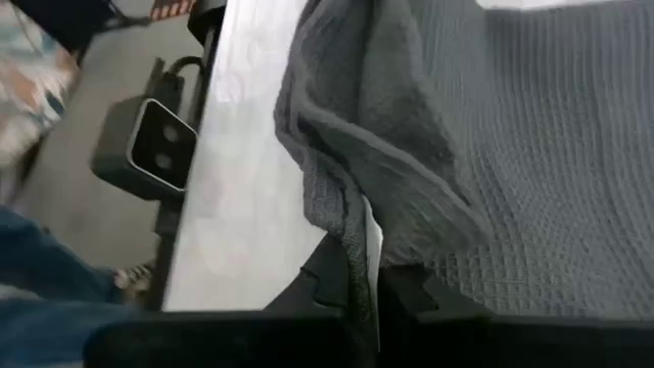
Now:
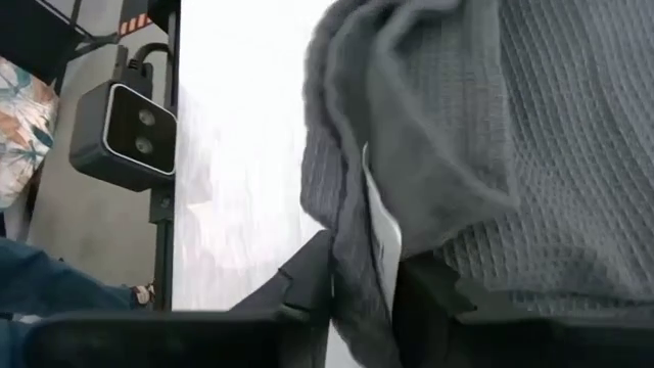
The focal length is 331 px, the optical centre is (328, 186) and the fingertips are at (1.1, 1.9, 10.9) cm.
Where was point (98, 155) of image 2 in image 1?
[120, 167]
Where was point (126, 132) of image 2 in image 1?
[149, 146]
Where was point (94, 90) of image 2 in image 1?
[127, 101]
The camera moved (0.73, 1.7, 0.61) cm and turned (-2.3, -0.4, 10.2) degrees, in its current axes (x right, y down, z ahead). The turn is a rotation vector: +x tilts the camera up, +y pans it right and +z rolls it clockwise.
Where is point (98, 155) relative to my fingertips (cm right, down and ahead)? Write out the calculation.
Match in image 1: (120, 167)
Lens distortion: small
Corrected for the turn = (120, 167) rotated by (2.3, 0.4, -10.2) degrees = (122, 191)
Parallax in y = 191 - 155 = 36 px
Pixels from centre = 191 - 186 = 5 px
Depth = (focal length * move down - pixels from centre * move ahead) / parallax = (331 * 1.7 - 5 * 0.61) / 36 = (562.7 - 3.05) / 36 = 559.65 / 36 = 15.5 cm
Right of the camera = (x - centre x) * depth / focal length = (98 - 328) * 15.5 / 331 = -10.8 cm
Down from the camera = (y - centre y) * depth / focal length = (155 - 186) * 15.5 / 331 = -1.5 cm
Offset = (right, down, depth) - fingertips = (-10.8, -1.5, 15.5) - (1.1, 1.9, 10.9) = (-11.9, -3.4, 4.6) cm
Between the fingers? no
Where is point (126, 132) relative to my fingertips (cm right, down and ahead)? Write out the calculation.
Match in image 1: (149, 146)
Lens distortion: small
Corrected for the turn = (149, 146) rotated by (2.3, 0.4, -10.2) degrees = (146, 165)
Parallax in y = 165 - 132 = 33 px
Pixels from centre = 165 - 186 = -21 px
Depth = (focal length * move down - pixels from centre * move ahead) / parallax = (331 * 1.7 - (-21) * 0.61) / 33 = (562.7 - (-12.81)) / 33 = 575.51 / 33 = 17.4 cm
Right of the camera = (x - centre x) * depth / focal length = (126 - 328) * 17.4 / 331 = -10.6 cm
Down from the camera = (y - centre y) * depth / focal length = (132 - 186) * 17.4 / 331 = -2.8 cm
Offset = (right, down, depth) - fingertips = (-10.6, -2.8, 17.4) - (1.1, 1.9, 10.9) = (-11.7, -4.7, 6.5) cm
Between the fingers? no
